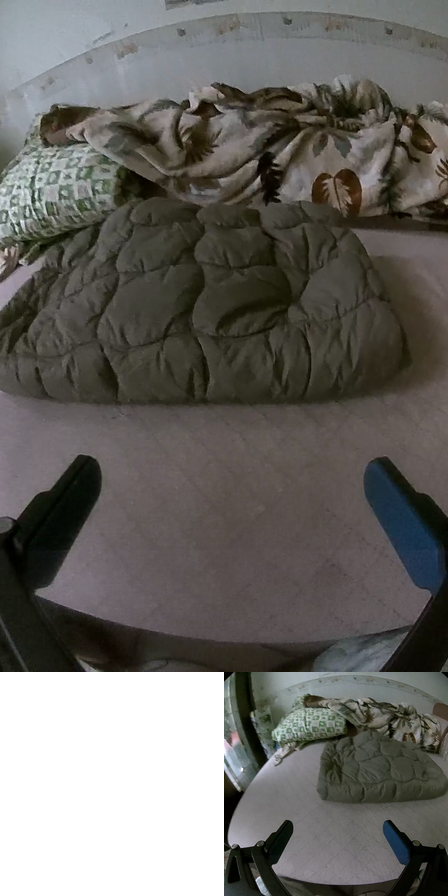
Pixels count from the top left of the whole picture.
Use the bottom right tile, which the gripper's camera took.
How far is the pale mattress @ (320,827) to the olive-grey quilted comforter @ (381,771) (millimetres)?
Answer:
225
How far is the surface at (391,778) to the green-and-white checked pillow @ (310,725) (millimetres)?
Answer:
552
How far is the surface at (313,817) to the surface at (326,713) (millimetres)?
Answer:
588
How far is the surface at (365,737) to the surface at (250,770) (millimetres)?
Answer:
1005
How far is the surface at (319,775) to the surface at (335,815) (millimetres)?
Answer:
124
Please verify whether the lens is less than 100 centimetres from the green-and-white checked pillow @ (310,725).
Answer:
Yes
